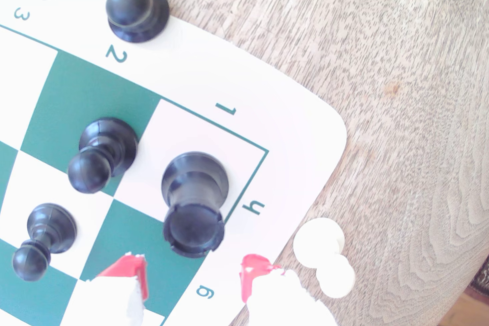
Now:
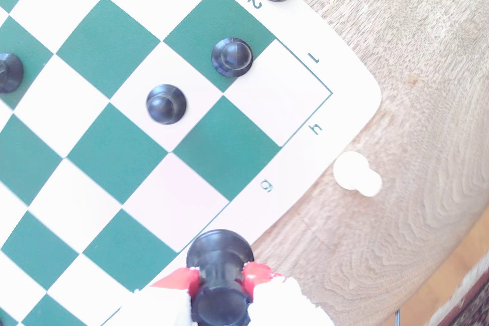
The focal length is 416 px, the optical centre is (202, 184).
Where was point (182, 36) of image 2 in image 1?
[40, 136]
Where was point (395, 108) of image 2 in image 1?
[372, 138]
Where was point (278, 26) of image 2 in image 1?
[159, 79]
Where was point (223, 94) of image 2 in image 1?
[113, 197]
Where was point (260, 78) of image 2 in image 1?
[155, 161]
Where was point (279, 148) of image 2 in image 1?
hidden
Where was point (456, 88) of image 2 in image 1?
[458, 77]
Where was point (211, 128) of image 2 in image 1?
[116, 240]
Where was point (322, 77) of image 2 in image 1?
[247, 132]
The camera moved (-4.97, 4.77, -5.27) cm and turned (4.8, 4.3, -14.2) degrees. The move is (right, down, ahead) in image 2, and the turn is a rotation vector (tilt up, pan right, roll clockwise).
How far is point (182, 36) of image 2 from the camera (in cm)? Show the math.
Same point in image 1: (40, 136)
Lens distortion: too large to triangulate
Estimated depth ≈ 17.6 cm
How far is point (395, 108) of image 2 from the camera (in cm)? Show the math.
Same point in image 1: (372, 138)
Lens distortion: too large to triangulate
Estimated depth ≈ 18.7 cm
